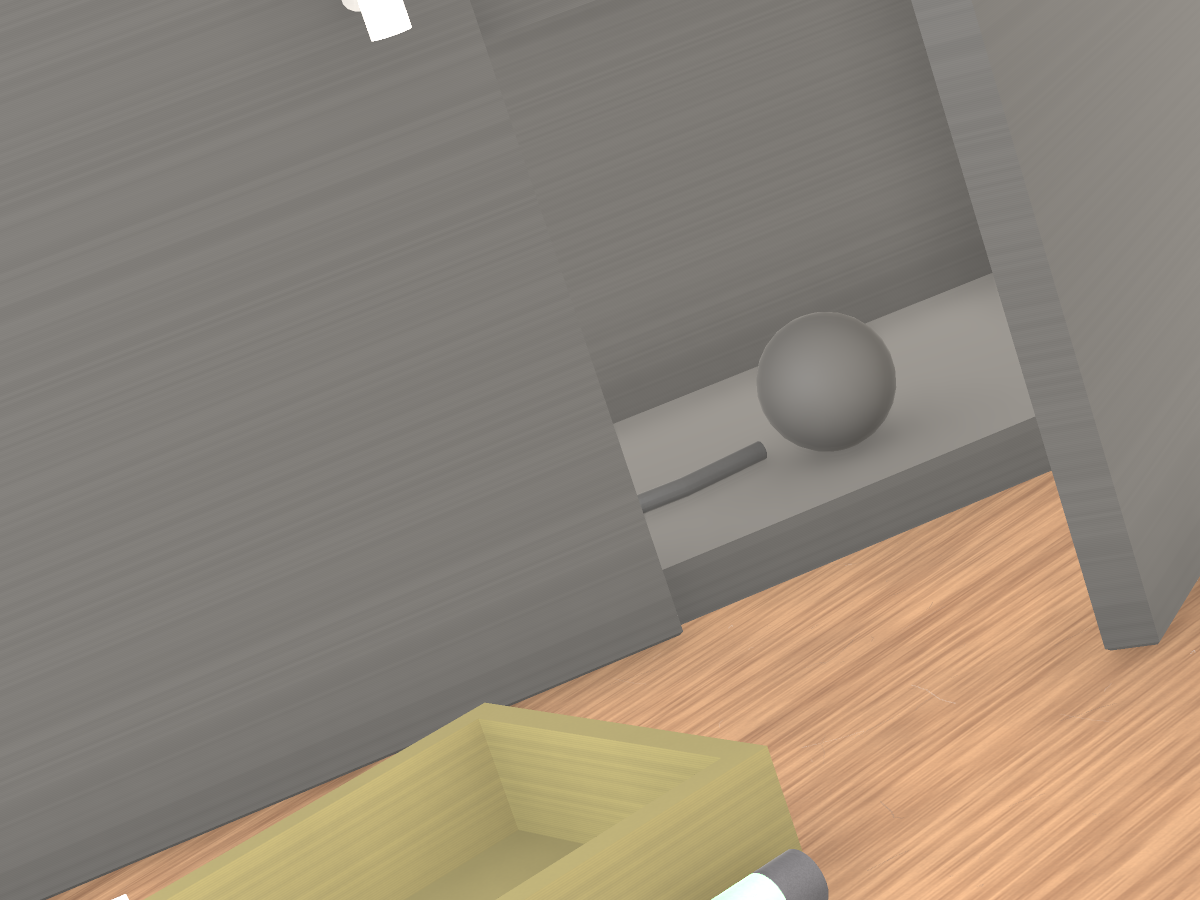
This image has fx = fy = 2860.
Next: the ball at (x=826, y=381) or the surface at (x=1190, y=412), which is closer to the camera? The surface at (x=1190, y=412)
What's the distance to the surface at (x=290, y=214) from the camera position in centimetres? 76.1 centimeters
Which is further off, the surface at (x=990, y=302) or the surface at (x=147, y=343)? The surface at (x=990, y=302)
